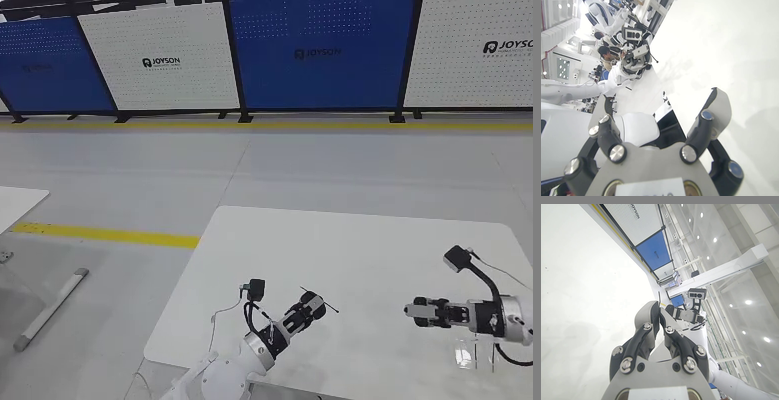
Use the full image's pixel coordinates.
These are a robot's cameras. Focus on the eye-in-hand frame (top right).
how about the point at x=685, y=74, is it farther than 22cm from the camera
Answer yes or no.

yes

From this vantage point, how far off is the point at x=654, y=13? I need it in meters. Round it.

2.01m

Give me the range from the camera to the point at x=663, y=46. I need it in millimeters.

469mm

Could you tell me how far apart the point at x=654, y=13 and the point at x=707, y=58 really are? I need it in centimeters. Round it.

262cm

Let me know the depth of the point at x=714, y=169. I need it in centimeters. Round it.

8cm

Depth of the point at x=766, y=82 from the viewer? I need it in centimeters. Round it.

16cm

